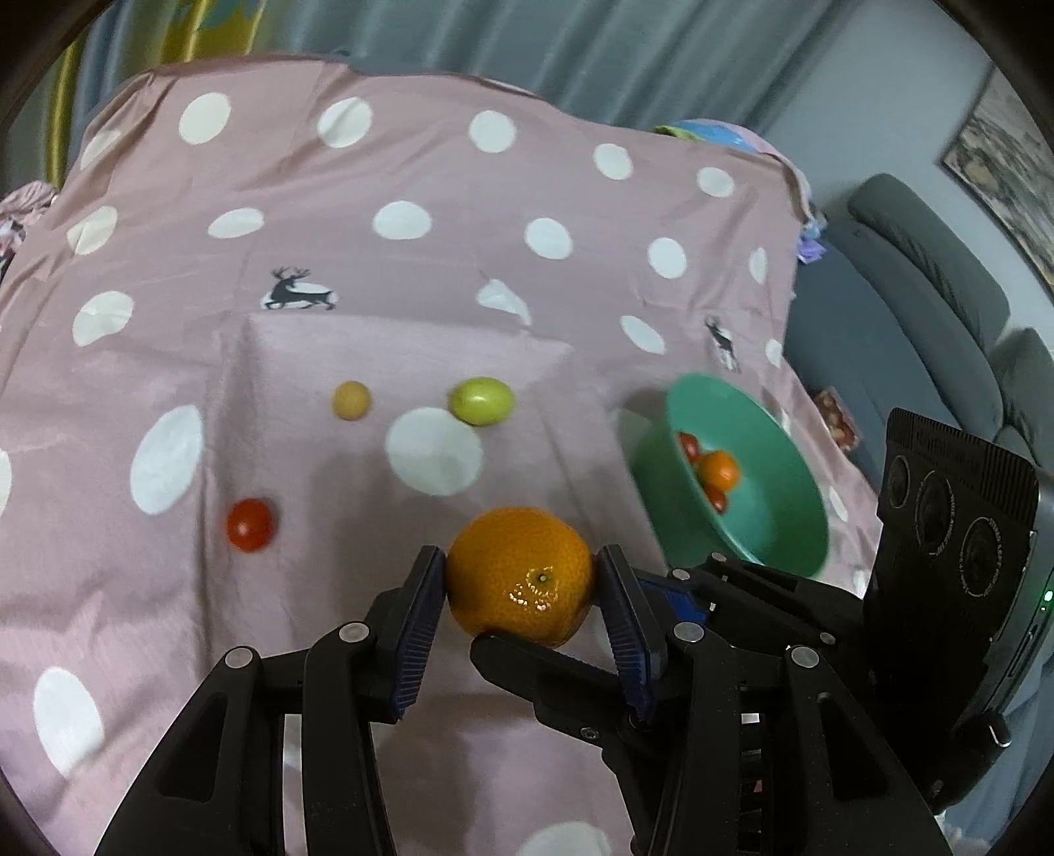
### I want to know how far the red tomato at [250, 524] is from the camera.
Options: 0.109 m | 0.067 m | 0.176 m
0.176 m

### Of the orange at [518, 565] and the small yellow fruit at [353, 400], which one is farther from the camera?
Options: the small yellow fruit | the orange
the small yellow fruit

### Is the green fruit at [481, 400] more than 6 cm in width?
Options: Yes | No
No

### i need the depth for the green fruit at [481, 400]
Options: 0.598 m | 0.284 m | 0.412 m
0.284 m

